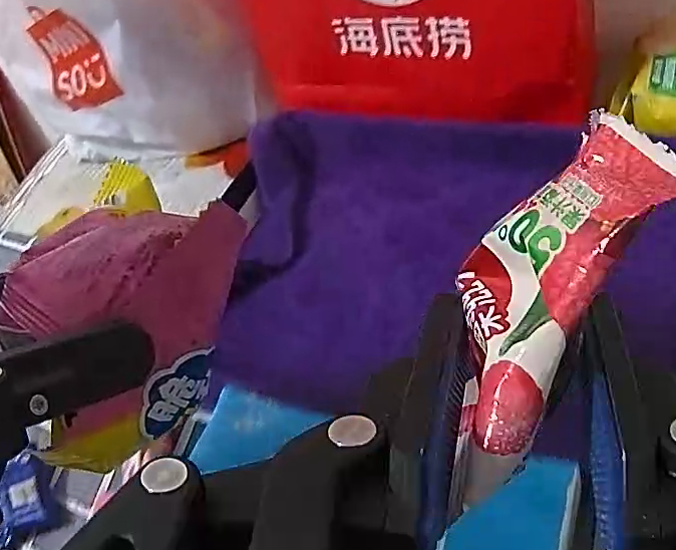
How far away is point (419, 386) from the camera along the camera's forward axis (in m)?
0.088

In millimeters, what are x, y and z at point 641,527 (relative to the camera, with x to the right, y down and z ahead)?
(33, 31, 62)

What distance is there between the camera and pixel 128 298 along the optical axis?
16.2 cm

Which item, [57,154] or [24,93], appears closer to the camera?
[24,93]

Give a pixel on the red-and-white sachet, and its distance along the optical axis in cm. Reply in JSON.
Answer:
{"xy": [563, 264], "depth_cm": 9.7}

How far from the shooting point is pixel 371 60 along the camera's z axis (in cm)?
38.7

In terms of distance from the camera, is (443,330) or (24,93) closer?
(443,330)

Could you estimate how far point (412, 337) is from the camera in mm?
321

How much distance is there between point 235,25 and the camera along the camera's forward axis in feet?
1.444

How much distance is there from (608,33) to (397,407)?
0.419 meters

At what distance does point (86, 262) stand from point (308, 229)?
24.1 centimetres

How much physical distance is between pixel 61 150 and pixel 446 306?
0.573 meters

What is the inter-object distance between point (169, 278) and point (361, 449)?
0.100 meters

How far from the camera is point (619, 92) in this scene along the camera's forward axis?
0.357 metres

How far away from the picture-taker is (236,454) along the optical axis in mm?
246

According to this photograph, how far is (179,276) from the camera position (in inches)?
6.50

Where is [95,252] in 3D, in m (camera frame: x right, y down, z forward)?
(-0.070, -0.003, 0.167)

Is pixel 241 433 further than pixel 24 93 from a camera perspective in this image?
No
